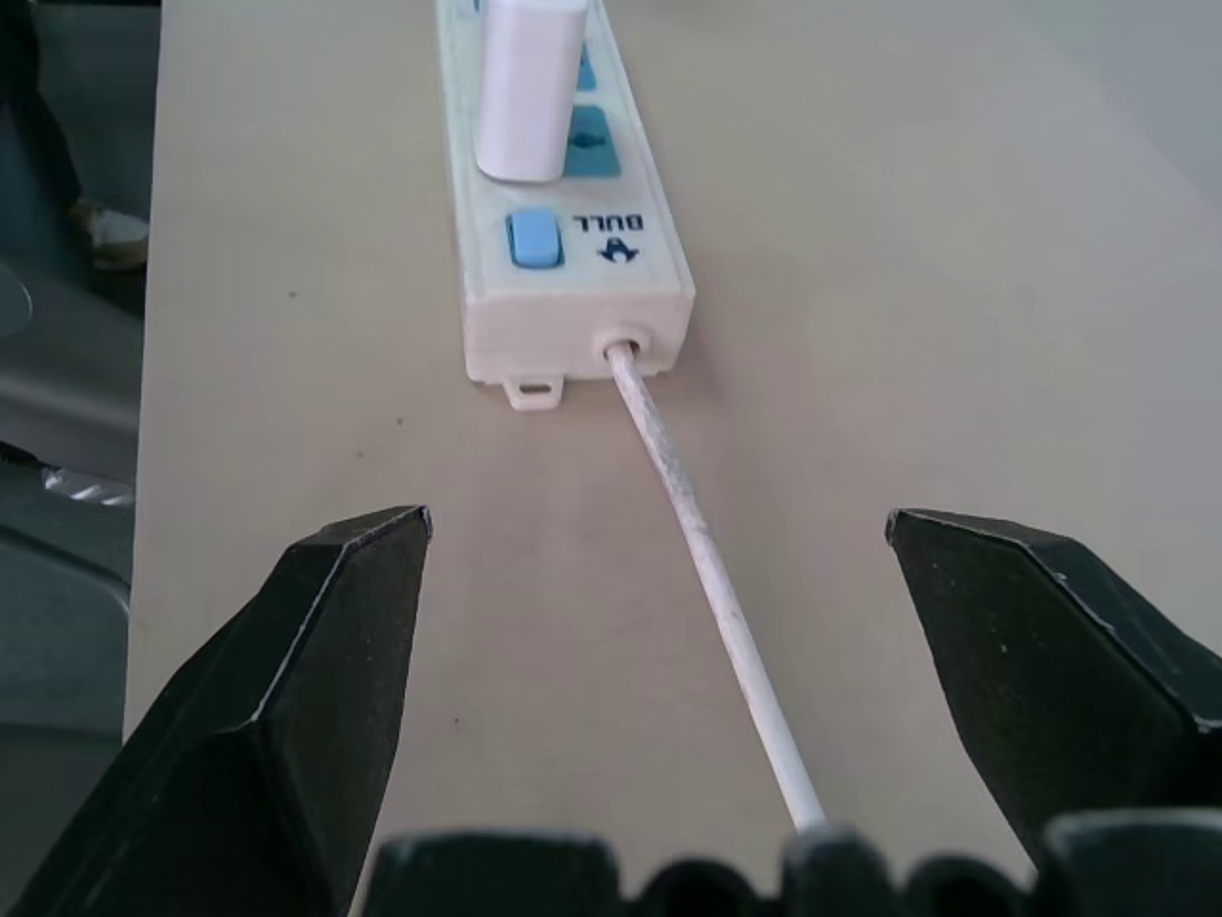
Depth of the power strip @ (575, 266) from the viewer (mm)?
180 millimetres or so.
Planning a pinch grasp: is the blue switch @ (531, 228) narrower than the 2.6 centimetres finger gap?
Yes
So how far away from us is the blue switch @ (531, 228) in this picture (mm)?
Roughly 181 millimetres from the viewpoint.
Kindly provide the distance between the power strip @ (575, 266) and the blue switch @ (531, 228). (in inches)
Estimated: 0.6 inches.
